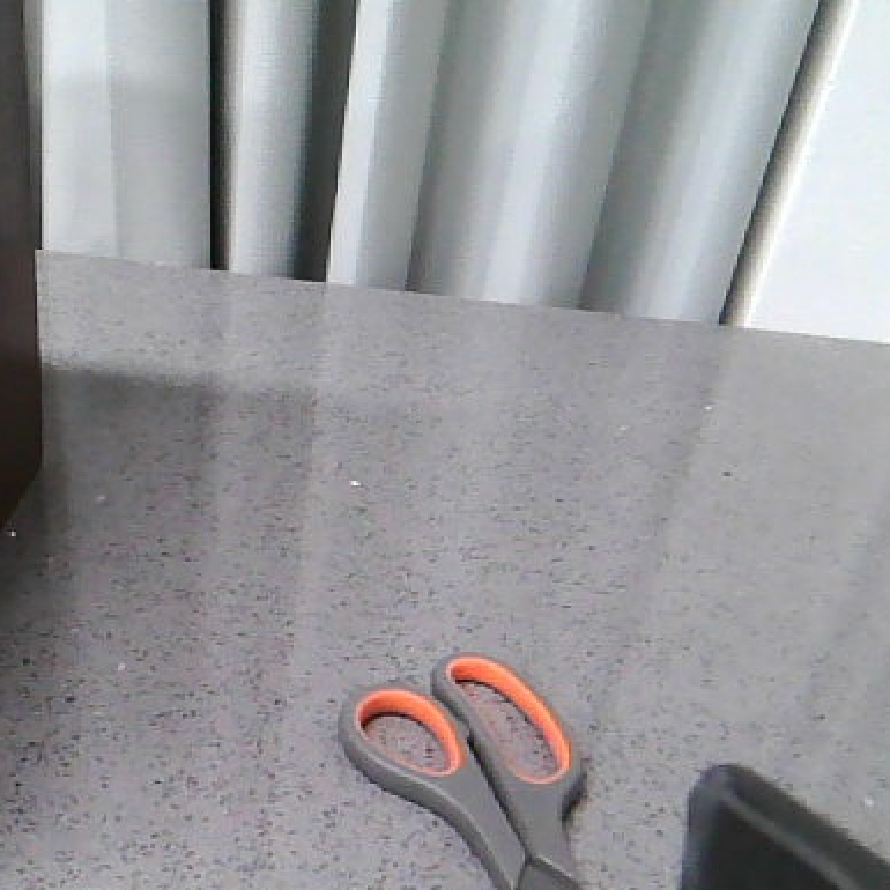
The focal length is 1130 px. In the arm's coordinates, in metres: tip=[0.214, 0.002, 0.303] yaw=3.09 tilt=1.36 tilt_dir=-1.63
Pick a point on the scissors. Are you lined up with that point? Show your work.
Scissors: at (495, 798)
Going straight down, the gripper lands: below the picture
Offset right in the picture: about 0.072 m
Offset up in the picture: about 0.175 m
Picture right, in the arm's axes = (cos(yaw), sin(yaw)) = (cos(3.09), sin(3.09)) = (-0.999, 0.052)
Picture up, in the arm's axes = (-sin(yaw), cos(yaw)) = (-0.052, -0.999)
Move = offset right * picture right + offset up * picture up = 0.072 * (-0.999, 0.052) + 0.175 * (-0.052, -0.999) = (-0.081, -0.171) m
New position = tip + move = (0.214, 0.002) + (-0.081, -0.171) = (0.133, -0.169) m
Length of the move = sqrt((-0.081)^2 + (-0.171)^2) = 0.189 m
Lined up (within 0.02 m)? 0.189 >= 0.02, so no
